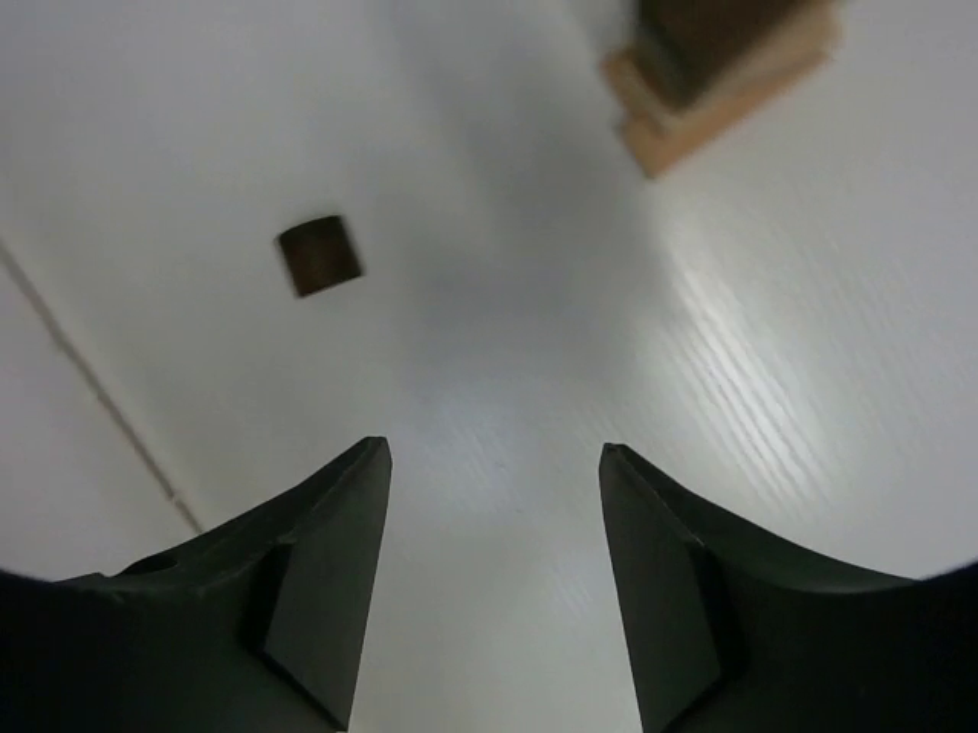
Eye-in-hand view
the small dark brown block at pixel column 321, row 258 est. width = 3.2cm
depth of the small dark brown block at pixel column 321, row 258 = 27.3cm
